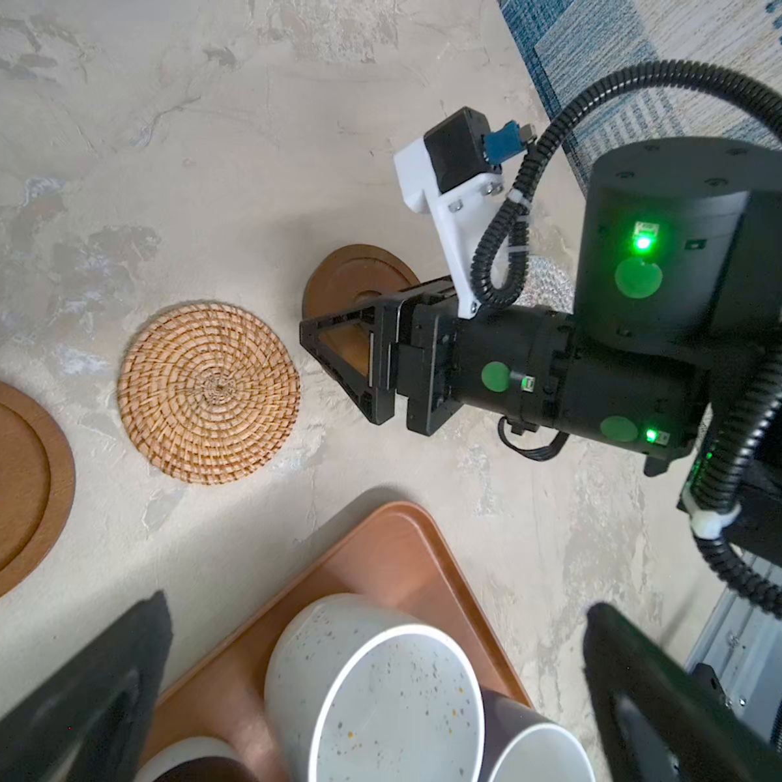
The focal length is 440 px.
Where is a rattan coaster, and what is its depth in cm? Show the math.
Location: (210, 378)
Edge pixels: (144, 456), (271, 330)
Size in pixels = √((271 − 144)² + (456 − 330)²) = 179 px
Actual size ≈ 10.5 cm
Distance from the camera = focal length × actual size ÷ size in pixels = 440 × 10.5 ÷ 179 = 25.8 cm
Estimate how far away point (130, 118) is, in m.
0.288
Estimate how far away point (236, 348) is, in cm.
28.6
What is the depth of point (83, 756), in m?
0.076
